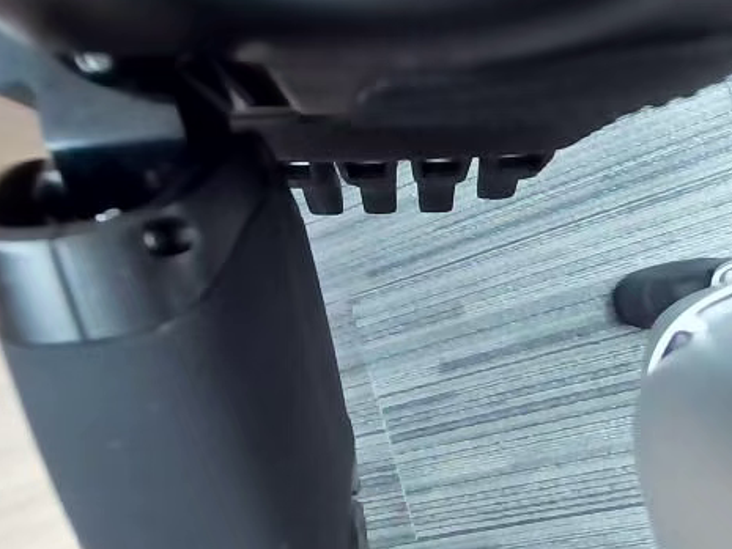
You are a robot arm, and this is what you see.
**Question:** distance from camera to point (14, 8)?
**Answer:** About 0.043 meters.

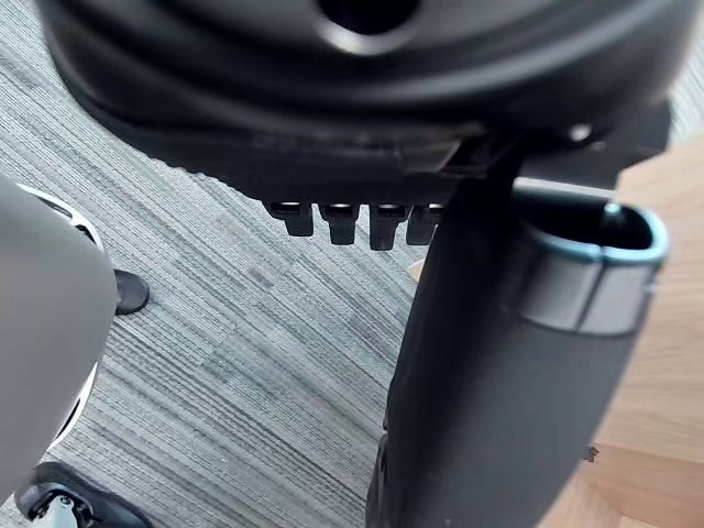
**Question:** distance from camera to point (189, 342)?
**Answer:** About 0.526 meters.

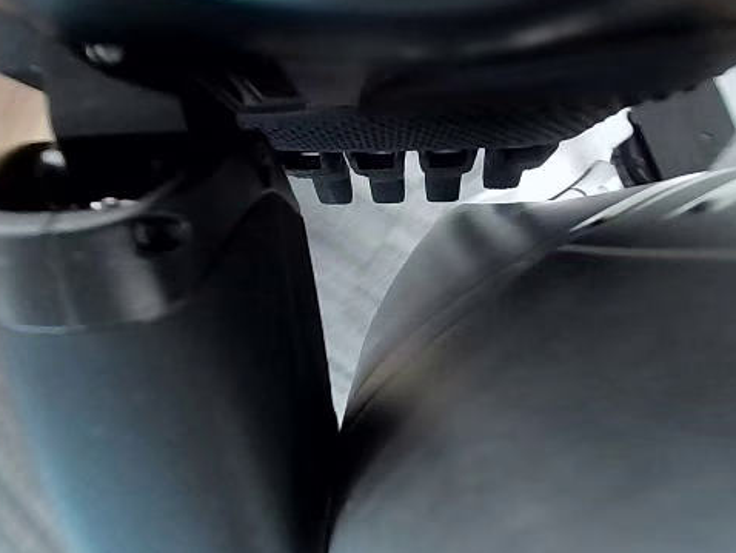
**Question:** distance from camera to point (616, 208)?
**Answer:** About 0.091 meters.

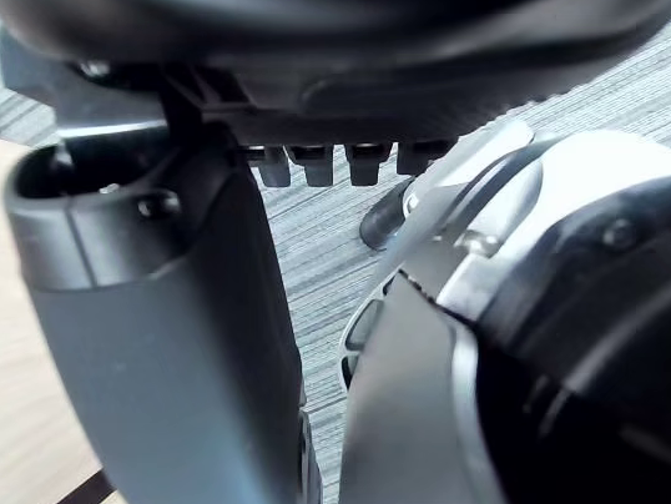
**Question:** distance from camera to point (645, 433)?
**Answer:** About 0.064 meters.

